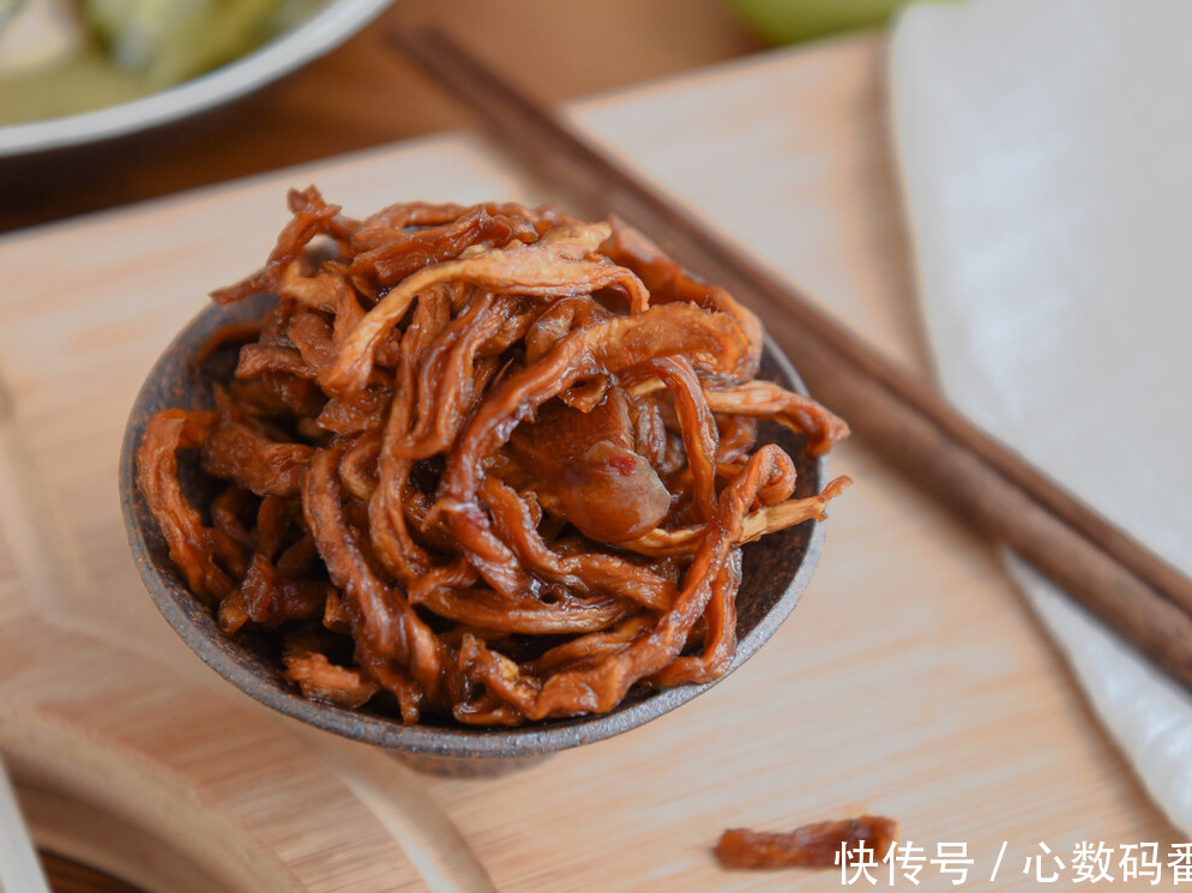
How far does the dark ceramic bowl near (431, 738) lie from the point of view of this shot? (Unit: cm) Just the number.
24.8
What is the depth value of the braised shredded meat near (483, 463)? (Unit: cm) Just the number.
25.6
How much distance separates the camera from the point at (868, 657)? (Unit: cm) Just the number.
32.0
